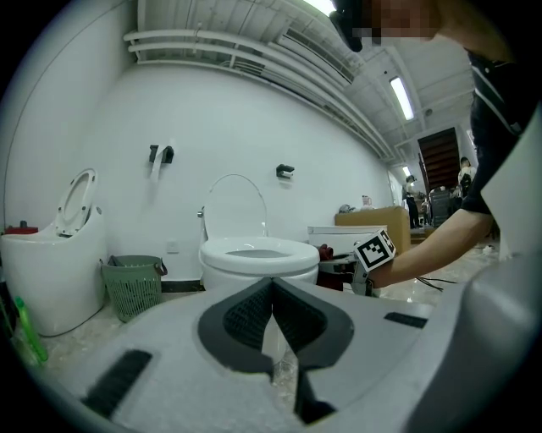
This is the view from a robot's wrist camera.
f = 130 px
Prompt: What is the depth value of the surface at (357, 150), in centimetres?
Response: 234.0 centimetres

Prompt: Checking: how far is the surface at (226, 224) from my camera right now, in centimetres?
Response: 65.6 centimetres

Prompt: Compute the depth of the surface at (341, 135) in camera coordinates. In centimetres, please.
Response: 208.1 centimetres

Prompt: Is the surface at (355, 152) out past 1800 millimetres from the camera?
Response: yes

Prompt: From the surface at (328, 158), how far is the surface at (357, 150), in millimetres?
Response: 1347 millimetres

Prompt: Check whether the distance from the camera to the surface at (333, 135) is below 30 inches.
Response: no

